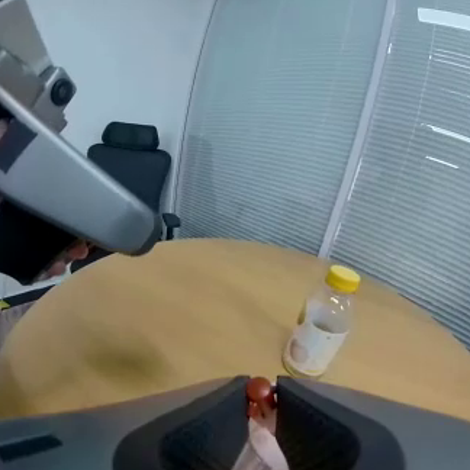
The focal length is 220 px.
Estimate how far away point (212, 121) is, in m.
1.121
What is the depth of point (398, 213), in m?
0.691
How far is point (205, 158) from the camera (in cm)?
121.7
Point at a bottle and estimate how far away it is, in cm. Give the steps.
Location: (324, 322)
Endpoints: (300, 312), (345, 333)
Apparent span = sqrt((345 - 300)**2 + (333 - 312)**2) = 50 px
True span ~ 6.4 cm
Depth = focal length * true span / apparent span = 220 * 6.4 / 50 = 28.2 cm
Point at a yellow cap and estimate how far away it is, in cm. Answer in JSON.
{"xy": [343, 279], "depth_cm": 25.1}
